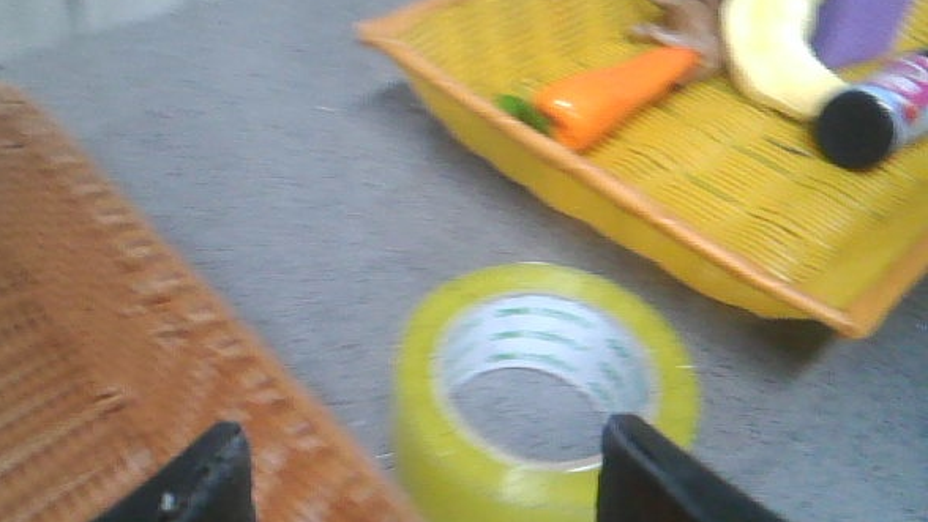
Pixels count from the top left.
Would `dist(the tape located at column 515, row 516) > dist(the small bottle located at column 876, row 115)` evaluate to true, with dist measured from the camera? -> no
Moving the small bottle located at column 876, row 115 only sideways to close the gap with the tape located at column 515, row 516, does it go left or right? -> left
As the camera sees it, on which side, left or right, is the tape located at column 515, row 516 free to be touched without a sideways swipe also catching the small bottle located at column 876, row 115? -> left
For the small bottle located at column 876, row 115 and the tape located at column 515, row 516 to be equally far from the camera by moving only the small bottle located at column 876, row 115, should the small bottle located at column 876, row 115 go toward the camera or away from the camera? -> toward the camera
